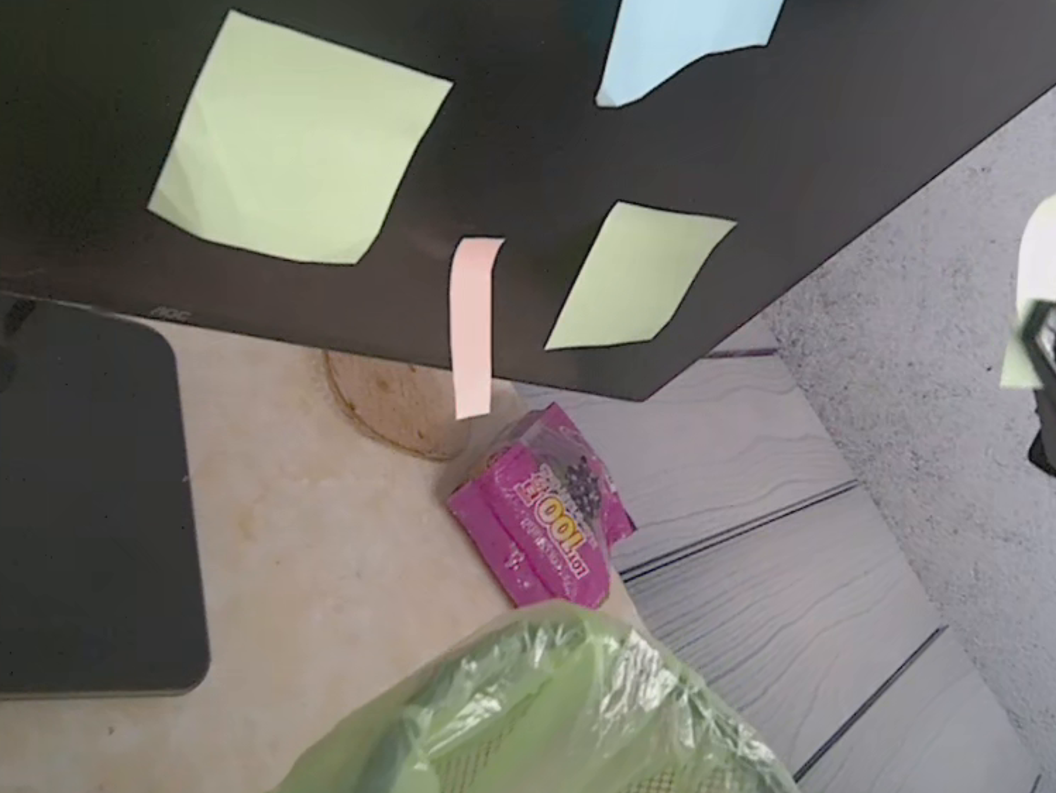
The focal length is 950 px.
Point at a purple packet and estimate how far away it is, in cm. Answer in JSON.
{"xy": [540, 510], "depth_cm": 67.9}
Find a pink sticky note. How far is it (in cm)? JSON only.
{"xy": [474, 263], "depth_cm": 39.7}
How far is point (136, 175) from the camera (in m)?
0.298
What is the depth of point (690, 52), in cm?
33.8
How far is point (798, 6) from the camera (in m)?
0.340
